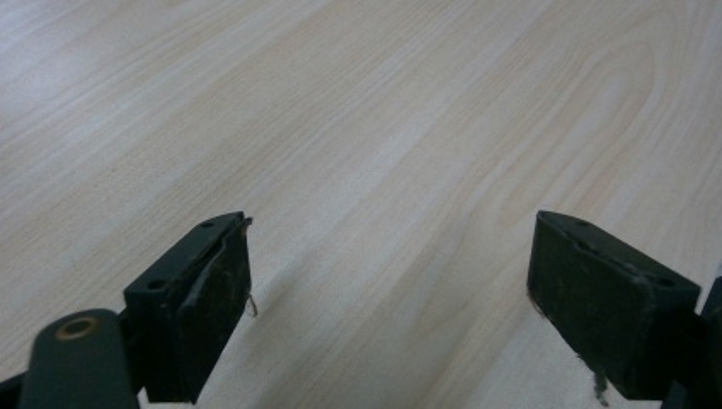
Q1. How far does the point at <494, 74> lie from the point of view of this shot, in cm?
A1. 16.3 cm.

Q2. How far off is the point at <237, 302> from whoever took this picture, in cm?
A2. 8.6 cm.

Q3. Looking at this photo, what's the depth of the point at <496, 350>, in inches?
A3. 4.4 in.

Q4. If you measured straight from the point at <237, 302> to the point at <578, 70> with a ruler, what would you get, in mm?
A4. 173 mm.

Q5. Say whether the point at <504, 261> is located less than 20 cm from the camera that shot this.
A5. Yes.

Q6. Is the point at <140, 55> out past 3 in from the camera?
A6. Yes.

